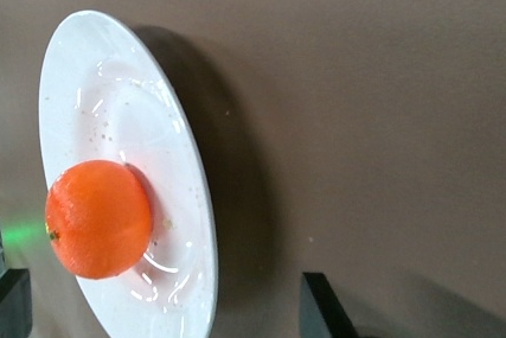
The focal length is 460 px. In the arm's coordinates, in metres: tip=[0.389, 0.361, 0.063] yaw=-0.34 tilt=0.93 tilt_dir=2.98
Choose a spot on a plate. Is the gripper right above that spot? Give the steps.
Plate: at (119, 96)
Spot straight below the gripper: (298, 224)
Error right in the picture ≈ -0.152 m
Error up in the picture ≈ 0.033 m
Picture right, in the arm's axes = (cos(yaw), sin(yaw)) = (cos(-0.34), sin(-0.34)) = (0.943, -0.333)
Picture up, in the arm's axes = (-sin(yaw), cos(yaw)) = (0.333, 0.943)
Move = error right · picture right + error up · picture up = -0.152 · (0.943, -0.333) + 0.033 · (0.333, 0.943) = (-0.132, 0.082) m
New position = tip + move = (0.389, 0.361) + (-0.132, 0.082) = (0.257, 0.443) m
Length of the move = √((-0.132)² + 0.082²) = 0.155 m
Lined up (within 0.02 m)? 0.155 ≥ 0.02, so no
